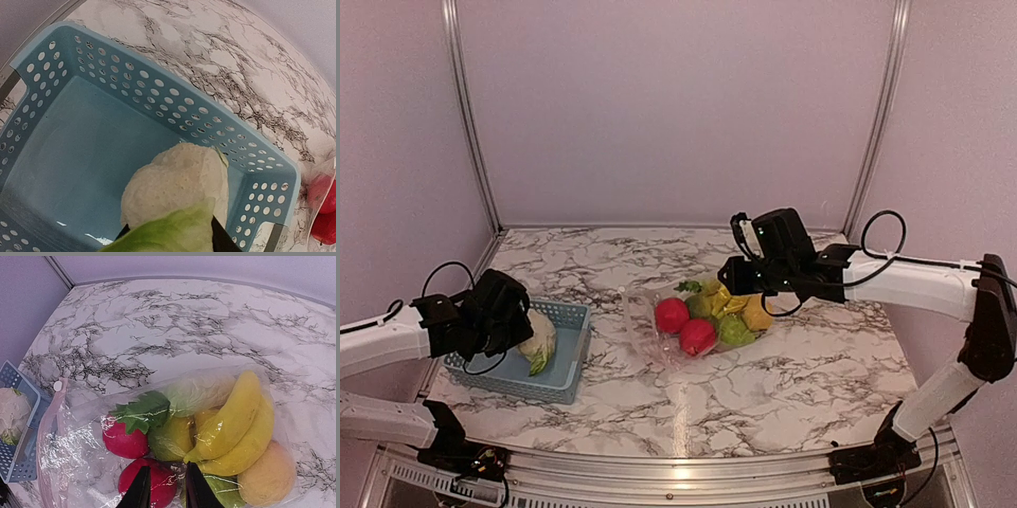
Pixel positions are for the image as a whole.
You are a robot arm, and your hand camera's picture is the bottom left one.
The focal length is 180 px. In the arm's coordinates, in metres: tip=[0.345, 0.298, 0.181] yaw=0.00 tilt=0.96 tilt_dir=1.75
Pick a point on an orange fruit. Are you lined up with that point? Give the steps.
Orange fruit: pixel (267, 476)
Where the gripper would land, going straight down: (195, 467)
Error right in the picture ≈ 0.083 m
Error up in the picture ≈ -0.019 m
Picture right, in the arm's axes = (cos(yaw), sin(yaw)) = (cos(0.00), sin(0.00)) = (1.000, 0.000)
Picture up, in the arm's axes = (-sin(yaw), cos(yaw)) = (0.000, 1.000)
Move = error right × picture right + error up × picture up = 0.083 × (1.000, 0.000) + (-0.019) × (0.000, 1.000) = (0.083, -0.019) m
Target = tip + move = (0.345, 0.298) + (0.083, -0.019) = (0.428, 0.279) m
Distance to move = √(0.083² + (-0.019)²) = 0.085 m
Lined up (within 0.02 m)? 0.085 ≥ 0.02, so no
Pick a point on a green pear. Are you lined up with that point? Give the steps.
Green pear: pixel (170, 439)
Where the gripper would land, going straight down: (195, 467)
Error right in the picture ≈ -0.021 m
Error up in the picture ≈ 0.035 m
Picture right, in the arm's axes = (cos(yaw), sin(yaw)) = (cos(0.00), sin(0.00)) = (1.000, 0.000)
Picture up, in the arm's axes = (-sin(yaw), cos(yaw)) = (0.000, 1.000)
Move = error right × picture right + error up × picture up = -0.021 × (1.000, 0.000) + 0.035 × (0.000, 1.000) = (-0.021, 0.035) m
Target = tip + move = (0.345, 0.298) + (-0.021, 0.035) = (0.324, 0.333) m
Distance to move = √((-0.021)² + 0.035²) = 0.041 m
Lined up (within 0.02 m)? 0.041 ≥ 0.02, so no
